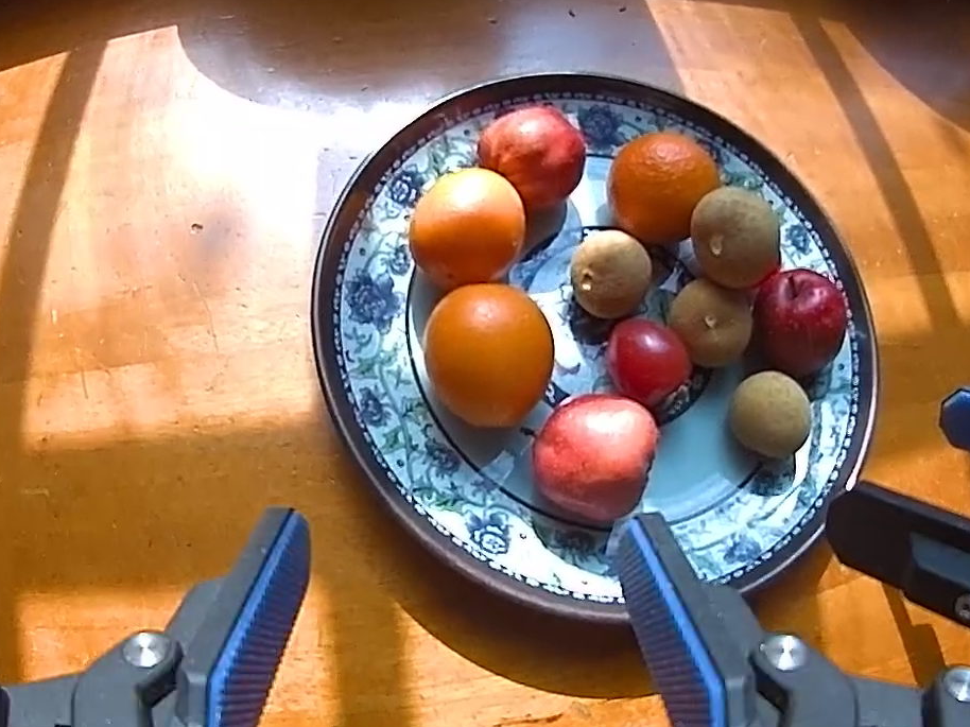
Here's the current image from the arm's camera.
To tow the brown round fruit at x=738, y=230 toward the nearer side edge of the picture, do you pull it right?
yes
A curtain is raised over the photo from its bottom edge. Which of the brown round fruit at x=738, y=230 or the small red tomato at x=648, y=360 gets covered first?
the small red tomato
